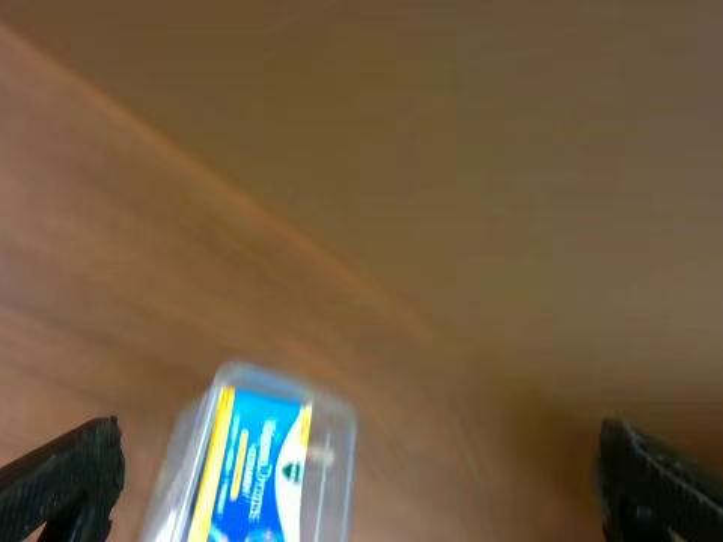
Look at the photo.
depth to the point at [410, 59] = 425 mm
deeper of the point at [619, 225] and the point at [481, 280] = the point at [481, 280]
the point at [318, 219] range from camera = 586 mm
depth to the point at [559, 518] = 701 mm
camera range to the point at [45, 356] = 381 mm
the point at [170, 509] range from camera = 380 mm
